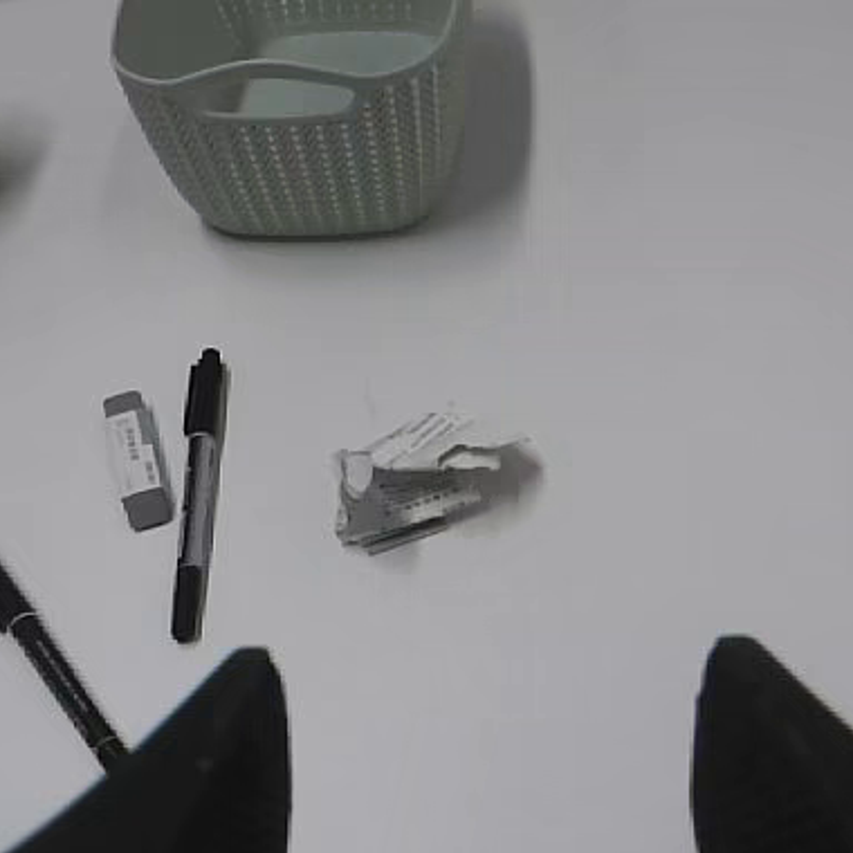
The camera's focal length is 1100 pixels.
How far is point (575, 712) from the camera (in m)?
0.362
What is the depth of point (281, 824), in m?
0.117
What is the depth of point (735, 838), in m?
0.105
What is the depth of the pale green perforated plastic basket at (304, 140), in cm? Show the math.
Actual size ≈ 13.6 cm
Opposite edges: (138, 120), (461, 120)
Size in the image = 461 − 138 = 323 px
Depth = focal length × actual size ÷ size in the image = 1100 × 13.6 ÷ 323 = 46.3 cm
